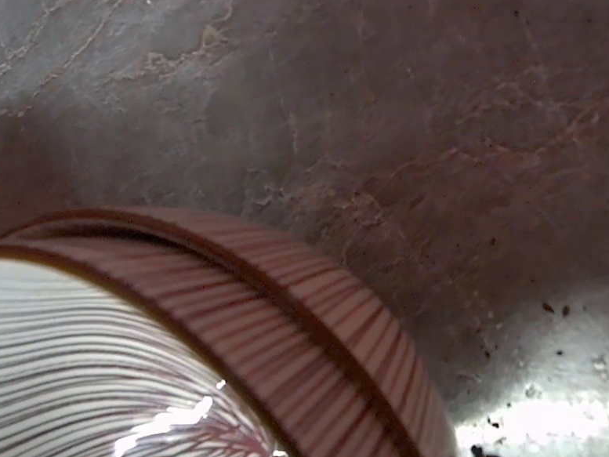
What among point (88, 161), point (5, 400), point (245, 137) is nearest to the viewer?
point (5, 400)

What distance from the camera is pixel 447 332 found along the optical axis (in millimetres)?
145

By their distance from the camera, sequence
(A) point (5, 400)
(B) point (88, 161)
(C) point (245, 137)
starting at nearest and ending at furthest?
(A) point (5, 400)
(C) point (245, 137)
(B) point (88, 161)

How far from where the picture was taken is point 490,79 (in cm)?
12.5

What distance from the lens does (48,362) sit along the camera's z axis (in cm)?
11.9

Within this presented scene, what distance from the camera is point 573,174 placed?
4.64 inches

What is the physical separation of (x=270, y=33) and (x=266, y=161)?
35 mm

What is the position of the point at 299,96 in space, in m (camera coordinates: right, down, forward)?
(-0.001, -0.036, 0.156)

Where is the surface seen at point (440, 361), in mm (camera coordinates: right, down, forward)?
(39, 35, 148)

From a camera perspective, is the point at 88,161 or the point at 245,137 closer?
the point at 245,137

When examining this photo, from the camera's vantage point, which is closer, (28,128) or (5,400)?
(5,400)

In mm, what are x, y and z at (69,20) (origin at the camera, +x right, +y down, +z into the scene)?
(-76, -67, 199)

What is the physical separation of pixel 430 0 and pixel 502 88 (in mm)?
29

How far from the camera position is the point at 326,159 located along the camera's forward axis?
0.15 meters

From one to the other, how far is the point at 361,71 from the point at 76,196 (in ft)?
0.40

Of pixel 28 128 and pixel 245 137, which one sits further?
pixel 28 128

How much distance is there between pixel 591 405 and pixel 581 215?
0.05 meters

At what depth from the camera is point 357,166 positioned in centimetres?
15.0

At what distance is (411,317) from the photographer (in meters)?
0.15

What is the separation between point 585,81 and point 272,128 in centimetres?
9.1

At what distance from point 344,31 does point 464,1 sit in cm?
3.5

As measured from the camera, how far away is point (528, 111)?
121 millimetres

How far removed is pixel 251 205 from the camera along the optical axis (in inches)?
6.81
